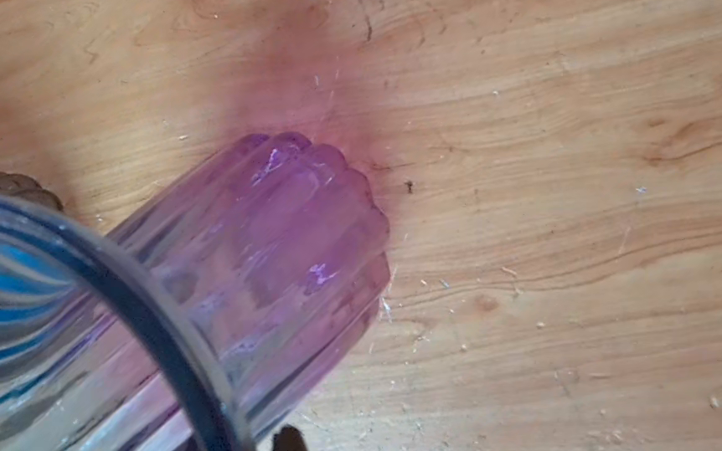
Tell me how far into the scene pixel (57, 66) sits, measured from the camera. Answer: 30.0 cm
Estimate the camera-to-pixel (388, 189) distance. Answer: 29.4 cm
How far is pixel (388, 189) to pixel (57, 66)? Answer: 20.4 cm
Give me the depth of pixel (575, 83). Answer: 27.8 cm
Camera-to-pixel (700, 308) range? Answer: 29.0 cm
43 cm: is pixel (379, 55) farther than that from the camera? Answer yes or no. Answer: No
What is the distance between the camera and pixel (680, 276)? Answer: 28.9 cm
